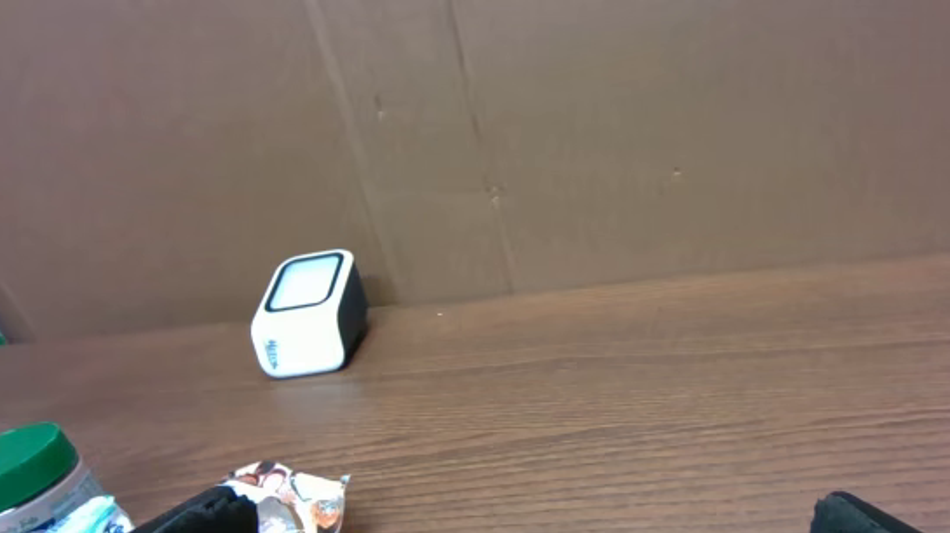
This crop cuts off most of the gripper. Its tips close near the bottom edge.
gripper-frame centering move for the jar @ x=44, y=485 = 31.1 centimetres to the left; 17.1 centimetres down.
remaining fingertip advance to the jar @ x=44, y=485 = 19.7 centimetres.
